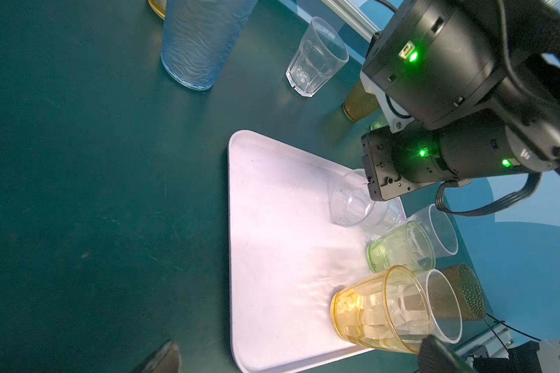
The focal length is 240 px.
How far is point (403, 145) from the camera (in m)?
0.22
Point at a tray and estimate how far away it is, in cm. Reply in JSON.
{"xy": [297, 257], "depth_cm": 29.4}
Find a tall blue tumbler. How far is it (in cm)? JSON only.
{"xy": [210, 5], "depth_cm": 21.3}
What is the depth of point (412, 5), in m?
0.14
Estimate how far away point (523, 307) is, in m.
0.62
